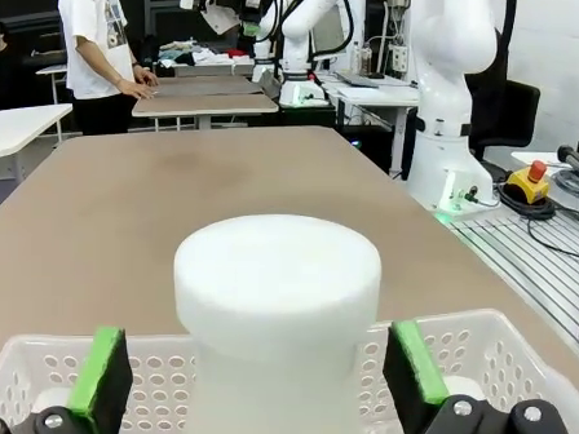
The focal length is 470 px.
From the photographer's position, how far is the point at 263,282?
10.2 centimetres

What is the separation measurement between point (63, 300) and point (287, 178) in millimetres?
406

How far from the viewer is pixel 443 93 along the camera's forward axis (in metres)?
0.861

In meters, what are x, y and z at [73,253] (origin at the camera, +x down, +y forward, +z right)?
(0.040, 0.462, -0.230)

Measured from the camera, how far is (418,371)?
0.119 metres

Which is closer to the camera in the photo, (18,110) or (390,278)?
(390,278)

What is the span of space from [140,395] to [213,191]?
0.433 m

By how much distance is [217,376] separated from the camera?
0.109 metres

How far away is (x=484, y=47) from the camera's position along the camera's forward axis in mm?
745

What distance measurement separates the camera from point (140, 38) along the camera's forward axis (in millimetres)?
4086

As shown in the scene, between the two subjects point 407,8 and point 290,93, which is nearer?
point 290,93

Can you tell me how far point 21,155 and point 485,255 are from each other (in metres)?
1.014

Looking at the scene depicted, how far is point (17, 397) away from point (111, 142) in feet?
2.521

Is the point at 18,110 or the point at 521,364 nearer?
the point at 521,364

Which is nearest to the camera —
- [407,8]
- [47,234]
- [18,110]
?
[47,234]

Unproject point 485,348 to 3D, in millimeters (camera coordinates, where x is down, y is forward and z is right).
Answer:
(79, 261, 120)

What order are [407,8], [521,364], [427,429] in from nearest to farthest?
[427,429] → [521,364] → [407,8]

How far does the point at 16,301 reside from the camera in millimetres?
372

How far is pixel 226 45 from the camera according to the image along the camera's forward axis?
4.331 m

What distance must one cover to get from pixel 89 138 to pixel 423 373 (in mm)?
956

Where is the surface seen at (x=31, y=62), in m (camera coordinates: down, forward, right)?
(-1.426, 3.689, -2.359)

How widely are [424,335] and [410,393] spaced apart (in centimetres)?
14.4

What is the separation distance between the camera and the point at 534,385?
0.213m
